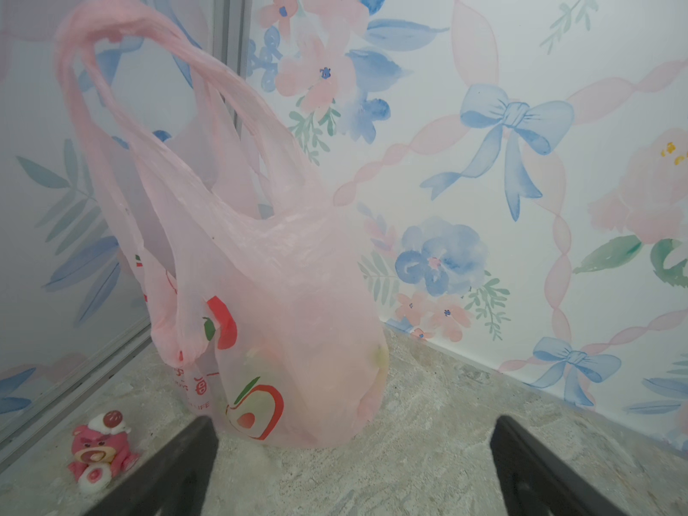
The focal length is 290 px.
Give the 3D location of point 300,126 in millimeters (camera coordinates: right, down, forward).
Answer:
(-68, -195, 468)

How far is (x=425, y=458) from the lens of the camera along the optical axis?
36.3 cm

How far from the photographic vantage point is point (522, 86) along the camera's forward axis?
1.226 ft

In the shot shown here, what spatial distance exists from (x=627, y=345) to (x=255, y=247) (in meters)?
0.627

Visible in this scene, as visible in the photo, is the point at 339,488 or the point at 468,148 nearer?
the point at 339,488

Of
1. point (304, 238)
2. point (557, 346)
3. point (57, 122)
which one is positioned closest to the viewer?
point (304, 238)

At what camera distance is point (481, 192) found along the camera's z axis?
0.437 meters

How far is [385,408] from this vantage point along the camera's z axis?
40.4 centimetres

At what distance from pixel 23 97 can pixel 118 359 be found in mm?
296

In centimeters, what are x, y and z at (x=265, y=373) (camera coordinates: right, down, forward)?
(-7.9, 10.9, 29.4)

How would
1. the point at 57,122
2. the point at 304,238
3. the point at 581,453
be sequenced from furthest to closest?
the point at 581,453, the point at 57,122, the point at 304,238

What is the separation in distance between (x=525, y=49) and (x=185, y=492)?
0.496 metres

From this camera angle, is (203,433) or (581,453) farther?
(581,453)

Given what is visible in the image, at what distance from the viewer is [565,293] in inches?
18.20

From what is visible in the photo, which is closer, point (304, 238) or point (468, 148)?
point (304, 238)

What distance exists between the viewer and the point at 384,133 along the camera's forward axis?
43.9 cm

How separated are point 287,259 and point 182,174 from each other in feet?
0.274

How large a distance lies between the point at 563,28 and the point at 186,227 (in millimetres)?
466

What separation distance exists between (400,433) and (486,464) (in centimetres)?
12.5

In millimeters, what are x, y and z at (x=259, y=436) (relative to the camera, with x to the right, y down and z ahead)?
(-92, 182, 316)

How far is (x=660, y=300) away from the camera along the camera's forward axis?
1.405 ft

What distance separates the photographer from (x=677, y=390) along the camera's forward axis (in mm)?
476

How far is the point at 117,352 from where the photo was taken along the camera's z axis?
408mm
